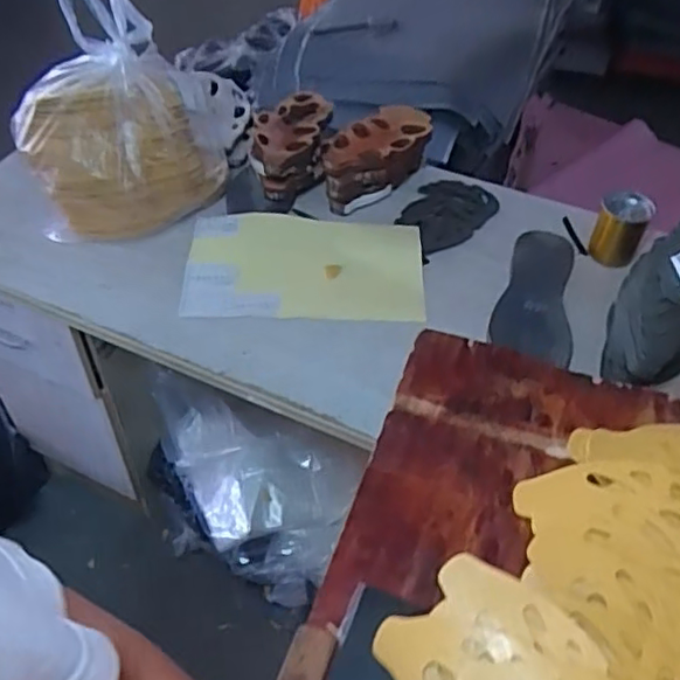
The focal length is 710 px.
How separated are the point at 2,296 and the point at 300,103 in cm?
56.7

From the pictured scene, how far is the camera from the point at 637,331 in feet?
2.751

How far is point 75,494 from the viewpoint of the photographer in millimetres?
1550

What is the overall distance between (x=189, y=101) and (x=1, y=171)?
34.9 centimetres

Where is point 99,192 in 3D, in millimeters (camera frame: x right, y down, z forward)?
(-355, -218, 1048)

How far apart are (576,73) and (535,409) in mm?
2255

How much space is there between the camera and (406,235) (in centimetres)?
109.9

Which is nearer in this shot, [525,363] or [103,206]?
[525,363]

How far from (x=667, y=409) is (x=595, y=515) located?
17.6cm

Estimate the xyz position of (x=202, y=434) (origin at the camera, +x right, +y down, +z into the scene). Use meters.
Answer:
(-0.245, 0.168, 1.259)

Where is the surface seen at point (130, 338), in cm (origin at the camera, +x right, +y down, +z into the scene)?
(-29.2, -0.2, 98.6)

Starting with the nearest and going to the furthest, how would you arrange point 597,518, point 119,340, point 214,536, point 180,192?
point 597,518 → point 119,340 → point 180,192 → point 214,536

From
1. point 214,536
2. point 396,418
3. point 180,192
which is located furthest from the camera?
point 214,536

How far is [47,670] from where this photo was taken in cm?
29.3

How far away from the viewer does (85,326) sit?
3.294 feet

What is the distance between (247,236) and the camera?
108.1cm

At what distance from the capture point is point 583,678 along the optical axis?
0.524 meters

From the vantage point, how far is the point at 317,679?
54.0cm

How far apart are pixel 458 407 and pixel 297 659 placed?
0.307 meters

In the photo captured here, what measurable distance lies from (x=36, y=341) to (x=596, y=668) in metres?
0.910

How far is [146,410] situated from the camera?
4.282 ft

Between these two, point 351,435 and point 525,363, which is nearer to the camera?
point 525,363

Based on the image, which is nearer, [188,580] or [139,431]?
[139,431]
